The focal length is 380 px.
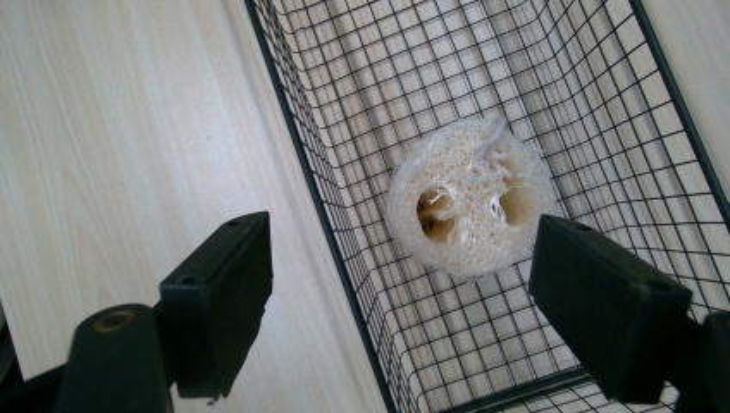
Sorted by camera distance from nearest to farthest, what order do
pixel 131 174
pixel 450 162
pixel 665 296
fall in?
pixel 665 296 < pixel 450 162 < pixel 131 174

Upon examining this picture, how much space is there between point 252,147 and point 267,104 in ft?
0.096

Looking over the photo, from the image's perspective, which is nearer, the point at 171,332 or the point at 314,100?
the point at 171,332

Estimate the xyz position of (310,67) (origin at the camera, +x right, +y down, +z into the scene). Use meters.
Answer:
(-0.034, -0.087, 0.235)

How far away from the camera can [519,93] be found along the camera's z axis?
0.222 metres

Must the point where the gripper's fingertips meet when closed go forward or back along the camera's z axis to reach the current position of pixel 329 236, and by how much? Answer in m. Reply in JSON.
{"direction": "forward", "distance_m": 0.037}

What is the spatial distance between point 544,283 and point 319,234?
6.17 inches

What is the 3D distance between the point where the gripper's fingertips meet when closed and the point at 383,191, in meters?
0.116

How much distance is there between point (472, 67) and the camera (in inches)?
8.83

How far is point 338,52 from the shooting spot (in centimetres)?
23.5

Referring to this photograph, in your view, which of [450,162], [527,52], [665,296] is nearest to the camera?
[665,296]

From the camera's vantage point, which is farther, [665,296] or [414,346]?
[414,346]

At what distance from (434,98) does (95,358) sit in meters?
0.212

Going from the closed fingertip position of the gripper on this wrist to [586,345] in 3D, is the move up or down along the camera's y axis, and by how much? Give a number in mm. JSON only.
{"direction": "down", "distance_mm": 22}

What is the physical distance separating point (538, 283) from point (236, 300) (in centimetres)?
7.3

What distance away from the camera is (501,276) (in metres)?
0.219

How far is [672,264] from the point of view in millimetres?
209

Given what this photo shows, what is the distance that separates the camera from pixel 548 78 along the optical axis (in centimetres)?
22.2

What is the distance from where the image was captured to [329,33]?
0.236 metres

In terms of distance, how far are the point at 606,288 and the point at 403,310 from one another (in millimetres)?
163

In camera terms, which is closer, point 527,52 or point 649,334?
point 649,334

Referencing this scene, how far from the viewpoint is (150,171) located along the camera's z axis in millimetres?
243

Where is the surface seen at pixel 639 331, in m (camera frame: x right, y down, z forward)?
(0.047, 0.021, 0.063)

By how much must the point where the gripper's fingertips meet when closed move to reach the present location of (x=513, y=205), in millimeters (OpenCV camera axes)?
(50, -7, 34)

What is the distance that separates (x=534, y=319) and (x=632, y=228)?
7.6 cm

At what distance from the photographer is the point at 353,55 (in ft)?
0.767

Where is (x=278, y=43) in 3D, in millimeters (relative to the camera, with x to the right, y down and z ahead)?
(-54, -101, 232)
